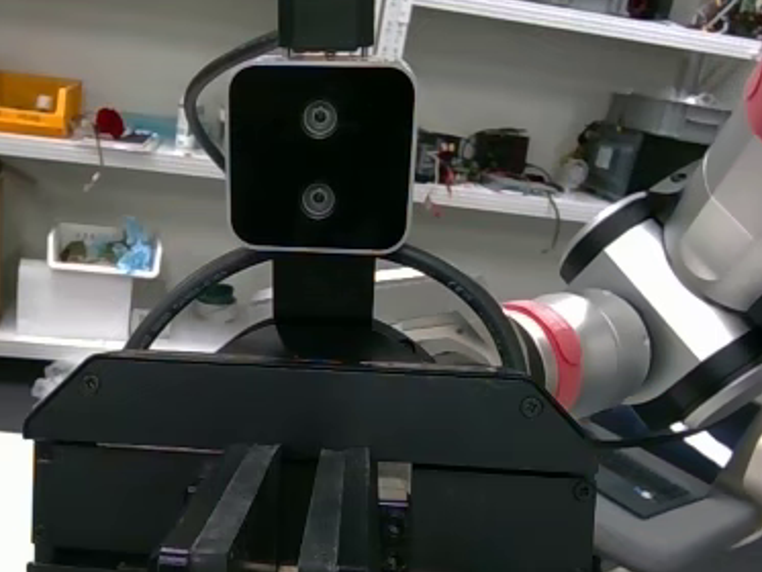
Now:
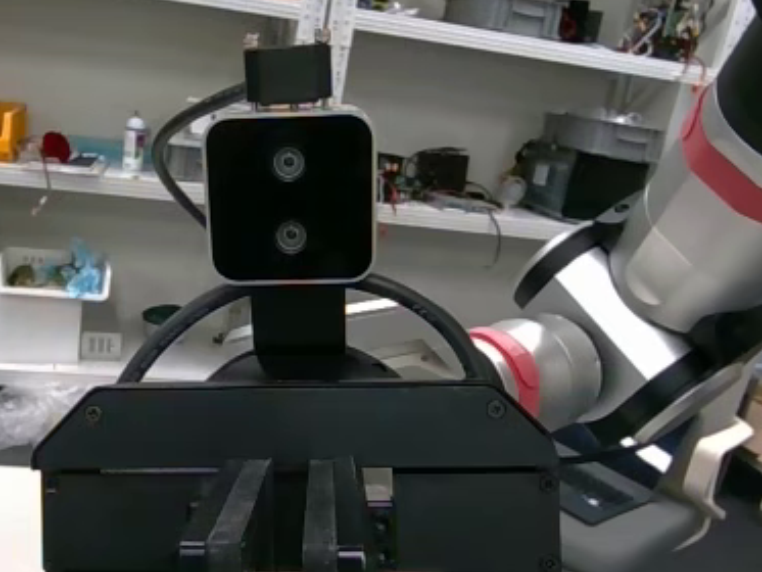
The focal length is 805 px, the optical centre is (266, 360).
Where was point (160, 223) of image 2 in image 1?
[212, 202]
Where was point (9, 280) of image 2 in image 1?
[61, 256]
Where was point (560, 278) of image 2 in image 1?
[610, 252]
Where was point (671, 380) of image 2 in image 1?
[726, 362]
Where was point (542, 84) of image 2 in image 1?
[608, 63]
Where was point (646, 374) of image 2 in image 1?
[699, 355]
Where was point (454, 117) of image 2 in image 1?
[515, 97]
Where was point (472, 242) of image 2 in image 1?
[530, 225]
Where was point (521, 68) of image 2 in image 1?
[587, 46]
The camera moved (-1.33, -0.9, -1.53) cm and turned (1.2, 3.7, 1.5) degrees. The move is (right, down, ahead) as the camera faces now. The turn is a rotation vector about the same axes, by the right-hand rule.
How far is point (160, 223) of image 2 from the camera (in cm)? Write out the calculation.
In image 1: (212, 202)
Lens distortion: small
Corrected for the turn = (212, 202) rotated by (-1.2, -3.7, -1.5) degrees = (156, 221)
Disparity in x = 156 − 160 = -4 px, too small to triangulate
Depth by eye ≈ 280.4 cm
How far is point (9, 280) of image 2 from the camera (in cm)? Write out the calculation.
In image 1: (61, 256)
Lens distortion: small
Corrected for the turn = (61, 256) rotated by (-1.2, -3.7, -1.5) degrees = (3, 277)
Disparity in x = 3 − 9 = -6 px, too small to triangulate
Depth by eye ≈ 261.5 cm
